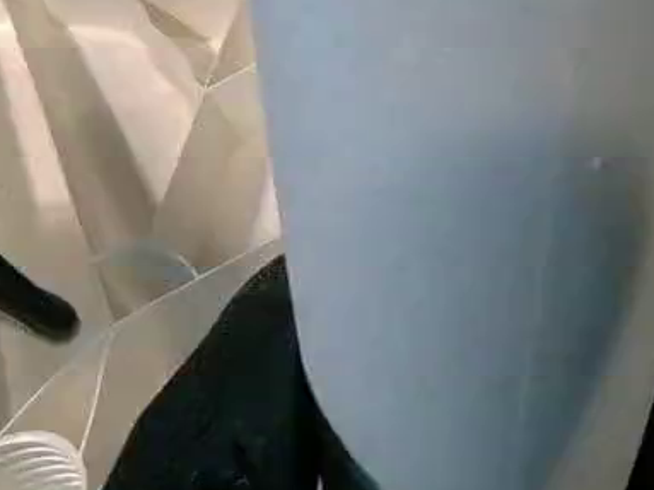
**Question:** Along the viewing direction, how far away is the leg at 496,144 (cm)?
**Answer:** 5

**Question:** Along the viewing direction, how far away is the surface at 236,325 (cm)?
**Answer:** 8

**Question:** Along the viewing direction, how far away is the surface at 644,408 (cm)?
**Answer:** 6

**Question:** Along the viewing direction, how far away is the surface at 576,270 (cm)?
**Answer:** 5

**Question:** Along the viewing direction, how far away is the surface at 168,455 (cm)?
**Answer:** 6

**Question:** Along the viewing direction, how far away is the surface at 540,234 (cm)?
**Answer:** 5

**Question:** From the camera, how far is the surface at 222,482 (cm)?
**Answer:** 6

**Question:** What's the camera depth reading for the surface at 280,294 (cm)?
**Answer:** 8

